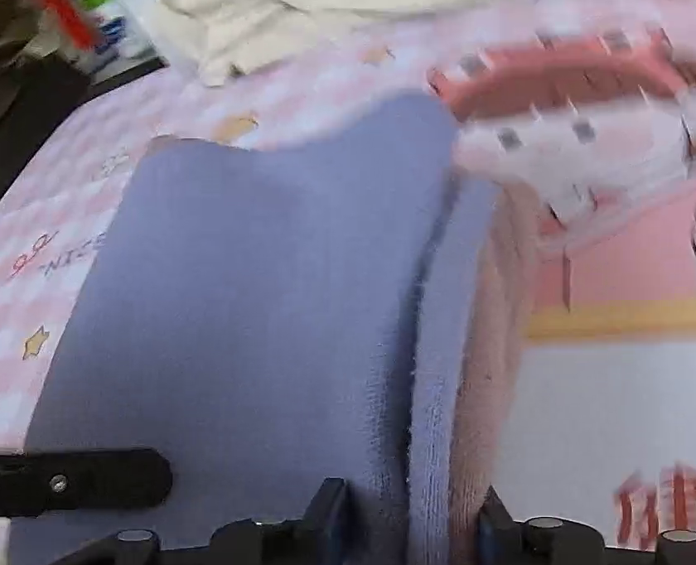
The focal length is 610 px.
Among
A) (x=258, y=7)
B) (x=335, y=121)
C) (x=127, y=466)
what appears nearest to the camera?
(x=127, y=466)

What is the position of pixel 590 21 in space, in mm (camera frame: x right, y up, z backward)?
(147, 168, -343)

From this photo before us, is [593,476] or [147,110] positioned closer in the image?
[593,476]

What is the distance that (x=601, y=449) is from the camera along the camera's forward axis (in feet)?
0.585

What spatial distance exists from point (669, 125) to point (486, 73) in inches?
4.74

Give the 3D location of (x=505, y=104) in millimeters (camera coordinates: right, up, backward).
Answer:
(83, 97, -316)

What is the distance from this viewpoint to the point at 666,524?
0.504ft

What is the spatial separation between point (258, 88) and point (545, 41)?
22.1cm

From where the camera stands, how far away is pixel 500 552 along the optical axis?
3.49 inches

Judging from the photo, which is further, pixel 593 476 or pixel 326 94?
pixel 326 94

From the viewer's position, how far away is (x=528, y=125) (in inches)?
11.68

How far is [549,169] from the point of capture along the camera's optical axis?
270 millimetres

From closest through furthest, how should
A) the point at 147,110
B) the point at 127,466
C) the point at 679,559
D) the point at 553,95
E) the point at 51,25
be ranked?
the point at 679,559
the point at 127,466
the point at 553,95
the point at 147,110
the point at 51,25

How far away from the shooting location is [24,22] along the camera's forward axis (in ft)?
2.309

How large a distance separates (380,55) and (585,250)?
243 millimetres

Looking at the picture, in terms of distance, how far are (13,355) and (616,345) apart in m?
0.370

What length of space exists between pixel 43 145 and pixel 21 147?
2.9cm

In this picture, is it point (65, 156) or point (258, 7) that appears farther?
point (65, 156)

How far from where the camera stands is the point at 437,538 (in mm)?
112

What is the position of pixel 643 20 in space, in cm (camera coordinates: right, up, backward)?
(17.4, 16.5, -32.3)

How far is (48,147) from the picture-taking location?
2.090ft

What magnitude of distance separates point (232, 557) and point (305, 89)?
0.388 meters

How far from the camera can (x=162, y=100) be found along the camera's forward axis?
547 millimetres
